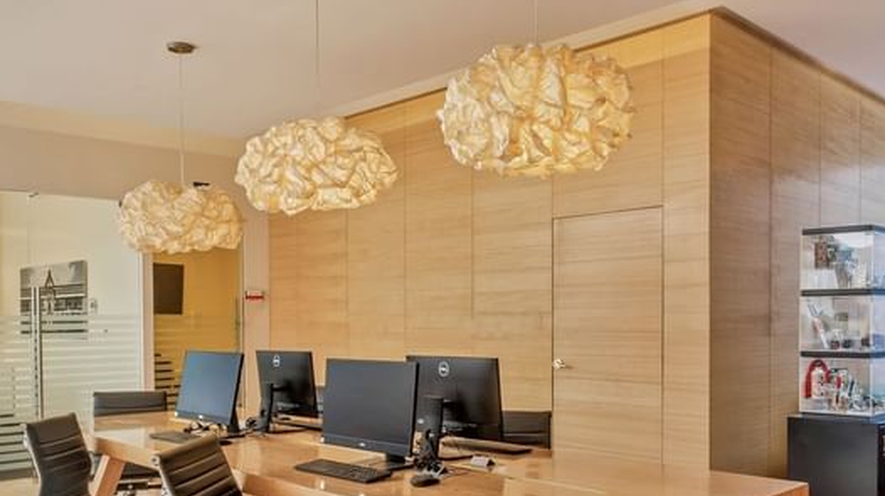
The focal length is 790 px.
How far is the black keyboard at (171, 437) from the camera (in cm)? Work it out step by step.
Opposite edges: (150, 439), (200, 436)
Real size ≈ 28.1 cm
Size in the image = √((200 − 150)² + (439 − 436)²) = 50 px
Depth = focal length × real size / size in the image = 790 × 28.1 / 50 = 444.0 cm
